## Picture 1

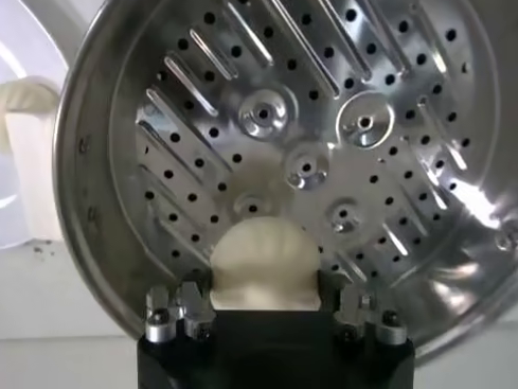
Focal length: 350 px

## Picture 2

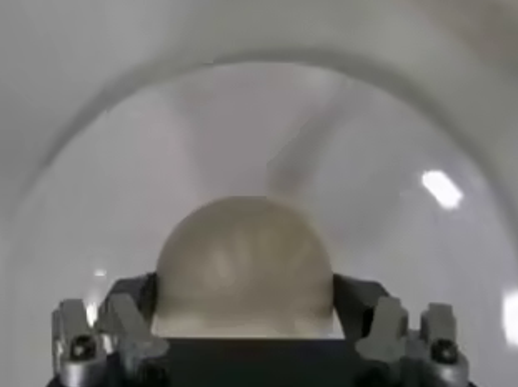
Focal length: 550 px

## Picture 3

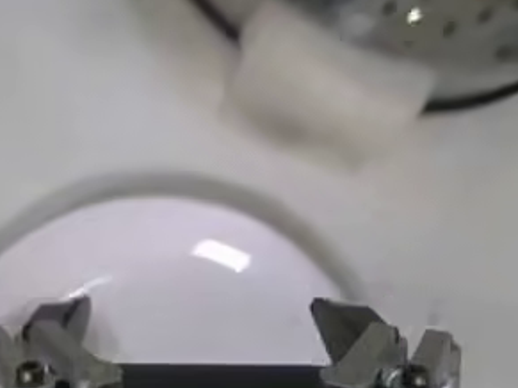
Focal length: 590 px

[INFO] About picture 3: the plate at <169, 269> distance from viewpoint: 16.1 in
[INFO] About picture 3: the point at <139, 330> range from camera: 15.7 in
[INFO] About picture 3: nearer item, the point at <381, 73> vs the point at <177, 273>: the point at <381, 73>
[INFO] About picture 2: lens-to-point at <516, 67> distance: 14.1 in
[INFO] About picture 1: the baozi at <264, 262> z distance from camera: 8.6 in
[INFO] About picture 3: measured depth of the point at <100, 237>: 15.5 in
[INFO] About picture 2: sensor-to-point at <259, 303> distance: 8.6 in
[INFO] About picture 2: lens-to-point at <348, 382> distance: 6.1 in
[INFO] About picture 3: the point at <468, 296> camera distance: 18.6 in
